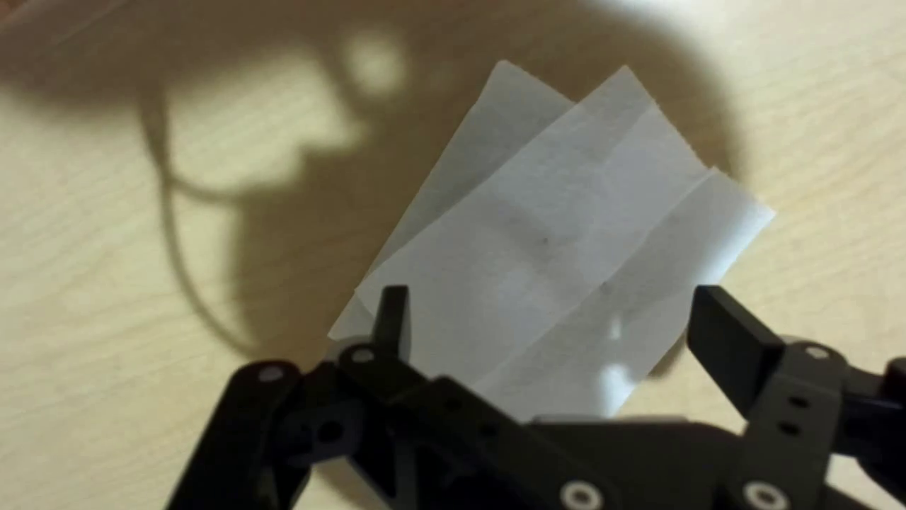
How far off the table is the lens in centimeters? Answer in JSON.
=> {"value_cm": 21.6}
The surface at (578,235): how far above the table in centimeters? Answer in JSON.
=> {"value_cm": 0.0}
